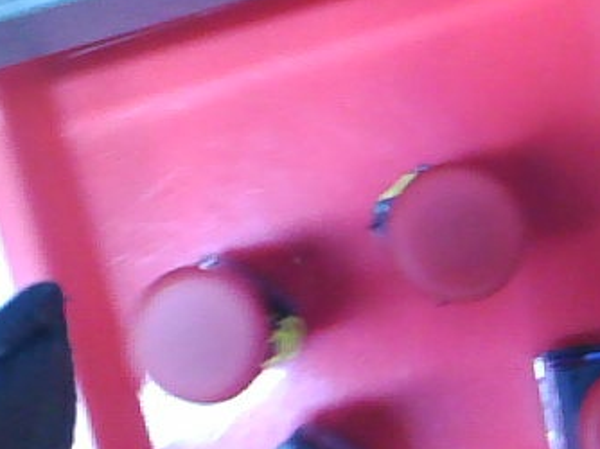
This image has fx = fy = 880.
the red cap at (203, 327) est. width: 3.6 centimetres.
